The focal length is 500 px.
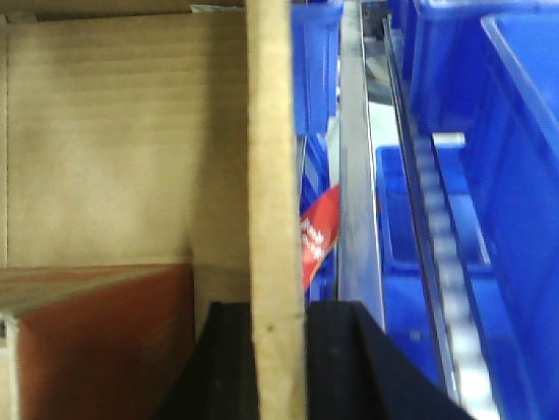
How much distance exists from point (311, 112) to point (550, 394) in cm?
42.6

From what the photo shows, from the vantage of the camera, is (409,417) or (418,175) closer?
(409,417)

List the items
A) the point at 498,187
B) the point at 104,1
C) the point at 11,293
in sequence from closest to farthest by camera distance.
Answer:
the point at 11,293
the point at 104,1
the point at 498,187

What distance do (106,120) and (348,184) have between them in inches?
14.22

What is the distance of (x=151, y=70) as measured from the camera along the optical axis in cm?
27.0

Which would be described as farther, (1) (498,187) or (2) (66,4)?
(1) (498,187)

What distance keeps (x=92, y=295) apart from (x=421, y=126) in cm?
57.0

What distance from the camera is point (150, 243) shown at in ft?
0.862

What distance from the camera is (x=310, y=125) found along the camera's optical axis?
2.263 ft

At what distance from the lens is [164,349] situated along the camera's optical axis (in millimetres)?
228

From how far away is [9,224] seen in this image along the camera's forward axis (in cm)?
27.4

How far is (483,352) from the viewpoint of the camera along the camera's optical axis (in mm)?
436

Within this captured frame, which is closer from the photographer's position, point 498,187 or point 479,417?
point 479,417

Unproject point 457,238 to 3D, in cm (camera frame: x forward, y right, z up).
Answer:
(53.3, 19.0, -3.0)

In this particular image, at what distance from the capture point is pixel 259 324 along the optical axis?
85 millimetres

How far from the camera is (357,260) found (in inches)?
19.57

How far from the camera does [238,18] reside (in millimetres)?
269

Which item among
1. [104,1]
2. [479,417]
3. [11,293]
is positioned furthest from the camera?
[479,417]

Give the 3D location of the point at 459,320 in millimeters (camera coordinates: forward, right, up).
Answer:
(457, 164, -101)

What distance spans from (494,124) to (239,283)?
36.0 cm

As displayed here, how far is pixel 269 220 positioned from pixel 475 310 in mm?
431

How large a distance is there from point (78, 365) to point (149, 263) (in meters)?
0.101

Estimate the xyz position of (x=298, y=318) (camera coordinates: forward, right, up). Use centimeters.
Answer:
(8.7, 0.3, -1.9)
